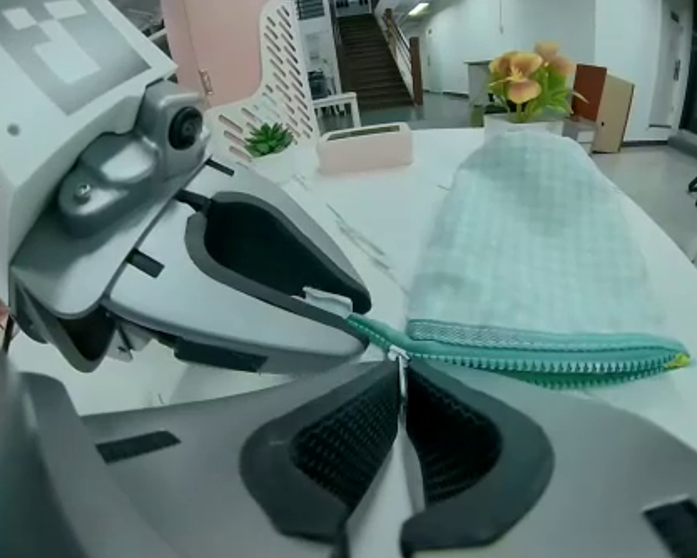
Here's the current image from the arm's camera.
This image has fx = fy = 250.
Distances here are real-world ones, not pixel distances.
* **dist point <600, 47> to point <223, 383>:** 142.9 inches
* **point <600, 47> to point <191, 99> depth separation:** 39.0 inches
* **point <271, 223> distance from lens:** 4.7 inches
* **point <447, 231> camera distance:** 5.6 inches
* **point <619, 243> depth value:** 3.8 inches
* **closest between point <223, 383> and point <376, 91>:** point <223, 383>
